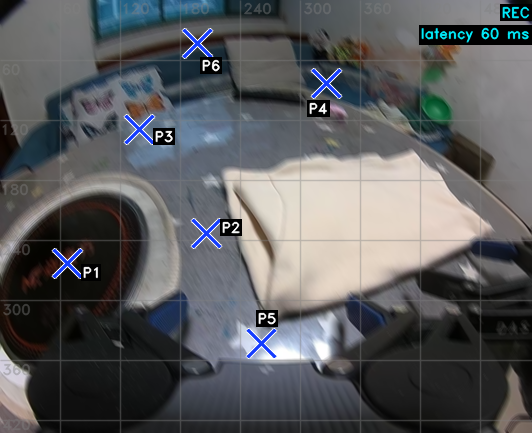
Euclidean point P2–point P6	214.6 centimetres
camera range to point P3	39.8 centimetres
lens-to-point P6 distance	155.4 centimetres
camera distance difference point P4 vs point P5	163.3 centimetres
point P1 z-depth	19.3 centimetres
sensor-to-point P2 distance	22.1 centimetres
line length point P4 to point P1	218.6 centimetres
